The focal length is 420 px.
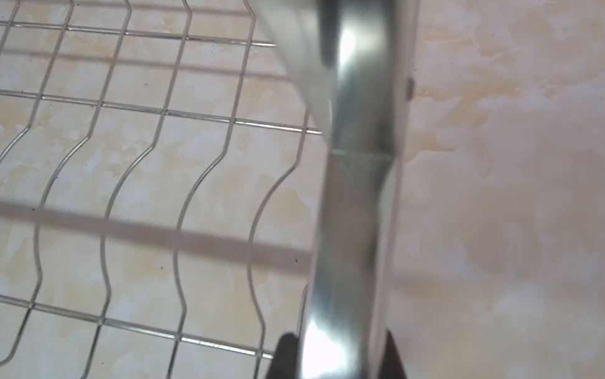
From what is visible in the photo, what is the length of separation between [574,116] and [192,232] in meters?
0.207

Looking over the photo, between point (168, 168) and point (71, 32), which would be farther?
point (71, 32)

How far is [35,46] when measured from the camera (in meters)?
0.280

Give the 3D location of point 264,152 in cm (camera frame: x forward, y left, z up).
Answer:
(23.3, 2.0, 2.1)

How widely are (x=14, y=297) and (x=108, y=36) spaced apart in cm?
15.0

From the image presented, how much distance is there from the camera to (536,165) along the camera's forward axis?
0.202m

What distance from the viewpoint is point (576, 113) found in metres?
0.201

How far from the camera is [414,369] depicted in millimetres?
201

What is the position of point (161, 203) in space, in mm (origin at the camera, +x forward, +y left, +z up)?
(241, 77, -5)

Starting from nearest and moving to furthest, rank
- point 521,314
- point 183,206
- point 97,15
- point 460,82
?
point 521,314, point 460,82, point 183,206, point 97,15

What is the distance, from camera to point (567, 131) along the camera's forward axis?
201mm

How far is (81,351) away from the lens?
0.237 metres

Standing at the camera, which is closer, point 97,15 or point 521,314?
point 521,314

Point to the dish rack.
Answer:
[273,126]

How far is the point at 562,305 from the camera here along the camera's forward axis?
0.626 feet

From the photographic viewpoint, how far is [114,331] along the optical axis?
0.771ft

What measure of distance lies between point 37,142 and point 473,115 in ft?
0.844
